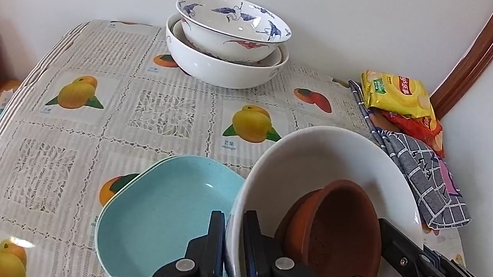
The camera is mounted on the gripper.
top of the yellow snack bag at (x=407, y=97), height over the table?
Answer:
11.1 cm
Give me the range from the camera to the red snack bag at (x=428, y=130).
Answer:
42.8 cm
